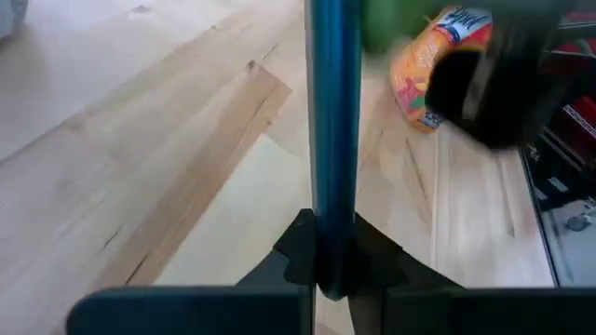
Q1. What distance separates the surface at <206, 245> from the camera?
A: 19.2 cm B: 54.9 cm C: 32.5 cm
A1. A

Q2. Estimate the camera's range to the surface at <51, 96>.
A: 3.5 cm B: 19.2 cm C: 10.9 cm D: 6.2 cm
A2. B

Q3. Say which is nearer to the lens: the surface at <194, 111> or the surface at <257, 249>.
A: the surface at <257, 249> B: the surface at <194, 111>
A3. A

Q4. Can you see whether the surface at <65, 300> or the surface at <274, 232> is farther from the camera?
A: the surface at <274, 232> B: the surface at <65, 300>
A4. A

